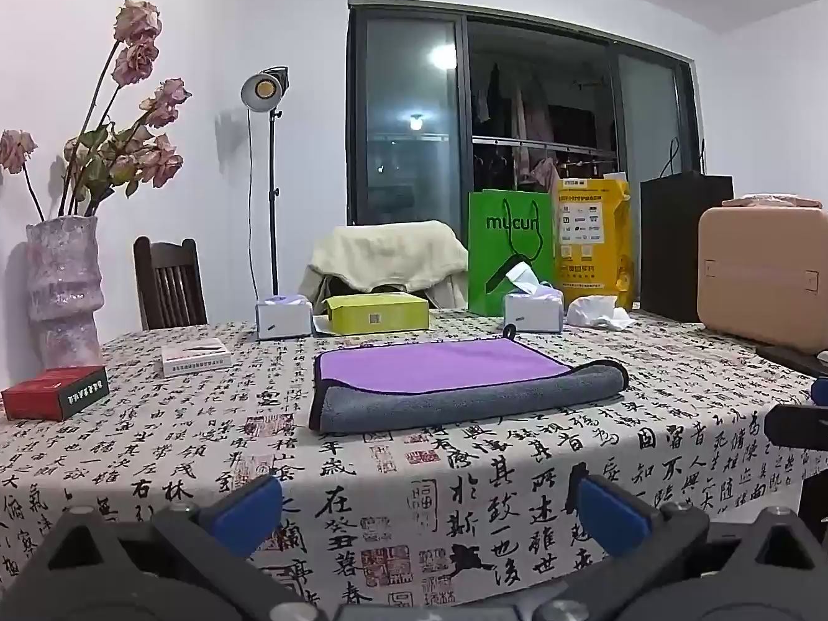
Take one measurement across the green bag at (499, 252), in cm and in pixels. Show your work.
True size: about 18.8 cm
Endpoints: (469, 253), (553, 252)
Size in the image = sqrt((553 - 469)^2 + (253 - 252)^2) = 84 px
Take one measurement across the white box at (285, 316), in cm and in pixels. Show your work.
True size: about 9.9 cm
Endpoints: (256, 319), (312, 314)
Size in the image = sqrt((312 - 256)^2 + (319 - 314)^2) = 56 px
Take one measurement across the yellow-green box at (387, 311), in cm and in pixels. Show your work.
True size: about 17.8 cm
Endpoints: (327, 316), (428, 309)
Size in the image = sqrt((428 - 327)^2 + (316 - 309)^2) = 101 px
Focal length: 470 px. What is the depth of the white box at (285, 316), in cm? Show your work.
Distance = focal length * true size / size in the image = 470 * 9.9 / 56 = 83.1 cm
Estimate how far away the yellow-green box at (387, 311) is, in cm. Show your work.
Distance = focal length * true size / size in the image = 470 * 17.8 / 101 = 82.8 cm
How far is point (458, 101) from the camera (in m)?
2.29
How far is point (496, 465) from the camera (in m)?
0.32
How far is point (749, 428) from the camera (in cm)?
37.7
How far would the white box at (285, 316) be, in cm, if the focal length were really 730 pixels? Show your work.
Distance = focal length * true size / size in the image = 730 * 9.9 / 56 = 129.1 cm
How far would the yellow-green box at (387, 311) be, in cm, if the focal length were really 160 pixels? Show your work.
Distance = focal length * true size / size in the image = 160 * 17.8 / 101 = 28.2 cm
